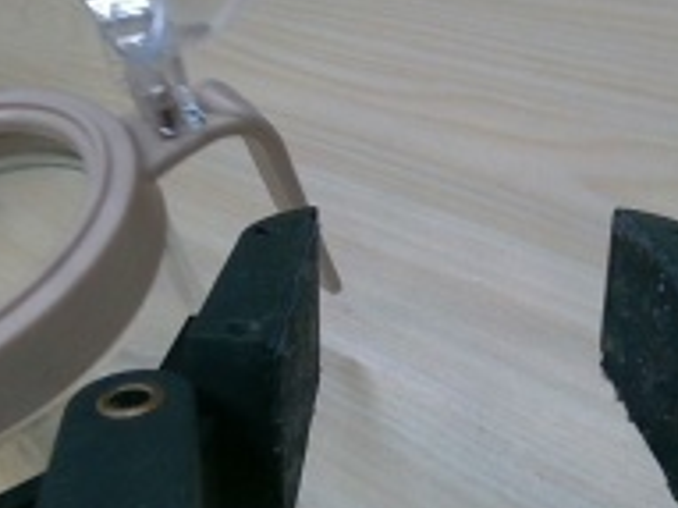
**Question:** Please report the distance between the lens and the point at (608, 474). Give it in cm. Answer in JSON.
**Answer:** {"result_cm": 18.0}

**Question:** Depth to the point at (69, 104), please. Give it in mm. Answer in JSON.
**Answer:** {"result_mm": 157}

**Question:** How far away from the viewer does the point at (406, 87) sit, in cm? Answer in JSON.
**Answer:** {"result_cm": 29.8}

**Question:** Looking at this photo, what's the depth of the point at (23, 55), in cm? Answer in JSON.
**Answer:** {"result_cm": 37.5}

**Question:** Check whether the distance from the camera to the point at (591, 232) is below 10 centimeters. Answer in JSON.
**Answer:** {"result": false}

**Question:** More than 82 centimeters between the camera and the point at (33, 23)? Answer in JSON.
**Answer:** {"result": false}

